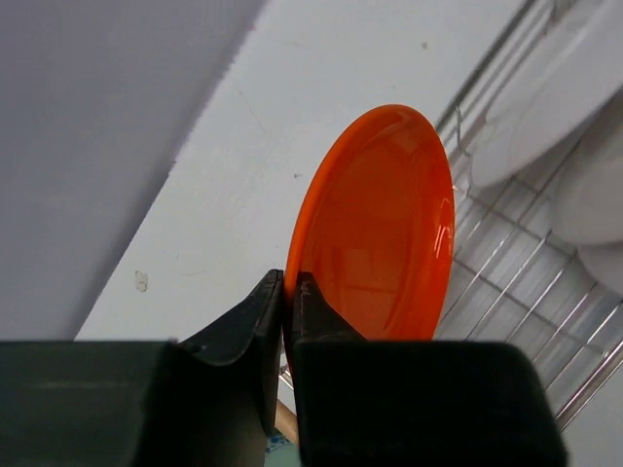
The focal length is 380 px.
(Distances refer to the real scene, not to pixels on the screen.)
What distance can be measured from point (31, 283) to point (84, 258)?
67 millimetres

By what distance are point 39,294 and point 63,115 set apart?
9.56 inches

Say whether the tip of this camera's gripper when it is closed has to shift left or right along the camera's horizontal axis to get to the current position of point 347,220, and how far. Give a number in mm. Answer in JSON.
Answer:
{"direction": "right", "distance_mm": 26}

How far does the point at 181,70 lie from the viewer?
480 millimetres

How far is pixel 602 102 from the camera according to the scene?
0.593ft

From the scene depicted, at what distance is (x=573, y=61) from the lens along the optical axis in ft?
0.665

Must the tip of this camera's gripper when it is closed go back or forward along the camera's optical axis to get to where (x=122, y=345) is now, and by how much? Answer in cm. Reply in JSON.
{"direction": "back", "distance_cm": 11.5}

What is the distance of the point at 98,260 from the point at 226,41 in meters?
0.352

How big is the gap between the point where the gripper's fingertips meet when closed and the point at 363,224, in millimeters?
58

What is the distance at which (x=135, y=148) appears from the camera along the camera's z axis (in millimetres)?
489

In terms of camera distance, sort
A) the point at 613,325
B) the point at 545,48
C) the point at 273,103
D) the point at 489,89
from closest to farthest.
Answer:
the point at 545,48
the point at 613,325
the point at 489,89
the point at 273,103

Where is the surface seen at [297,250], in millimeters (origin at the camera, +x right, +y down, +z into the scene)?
(-2, 4, 125)

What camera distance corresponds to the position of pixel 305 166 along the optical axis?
460 mm

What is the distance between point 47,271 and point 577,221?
563 mm

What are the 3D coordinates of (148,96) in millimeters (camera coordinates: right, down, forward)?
(-190, -171, 463)

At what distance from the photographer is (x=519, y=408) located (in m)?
0.030

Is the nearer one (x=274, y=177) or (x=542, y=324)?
(x=542, y=324)

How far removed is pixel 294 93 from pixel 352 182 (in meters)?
0.335

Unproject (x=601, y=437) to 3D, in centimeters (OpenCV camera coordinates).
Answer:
(26.3, 17.7, 33.5)

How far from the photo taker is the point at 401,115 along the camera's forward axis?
0.549 ft

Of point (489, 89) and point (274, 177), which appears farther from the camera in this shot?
point (274, 177)

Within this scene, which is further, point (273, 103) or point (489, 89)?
point (273, 103)

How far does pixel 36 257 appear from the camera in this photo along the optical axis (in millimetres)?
460

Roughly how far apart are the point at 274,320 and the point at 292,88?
427mm

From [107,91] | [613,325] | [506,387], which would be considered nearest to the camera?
[506,387]

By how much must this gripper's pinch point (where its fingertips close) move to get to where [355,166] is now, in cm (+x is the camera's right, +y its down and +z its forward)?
(2.9, -4.9, 2.3)

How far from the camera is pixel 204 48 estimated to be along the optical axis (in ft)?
1.606
